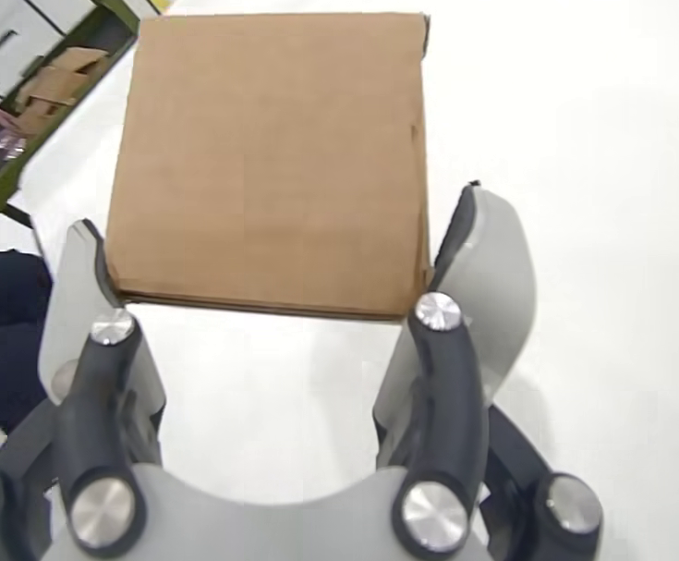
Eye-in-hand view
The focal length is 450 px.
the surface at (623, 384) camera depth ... 0.22 meters
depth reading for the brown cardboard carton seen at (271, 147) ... 0.11 meters
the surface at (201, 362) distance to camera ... 0.32 meters
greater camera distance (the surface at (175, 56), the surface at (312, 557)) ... The surface at (175, 56)
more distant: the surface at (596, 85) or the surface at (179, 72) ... The surface at (596, 85)
